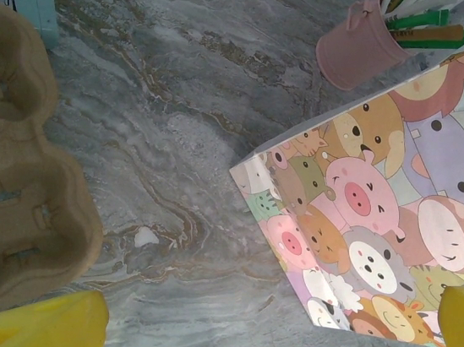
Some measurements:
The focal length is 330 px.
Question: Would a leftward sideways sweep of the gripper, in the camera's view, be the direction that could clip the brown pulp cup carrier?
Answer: yes

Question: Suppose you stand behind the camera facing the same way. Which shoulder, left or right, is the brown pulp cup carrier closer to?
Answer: left

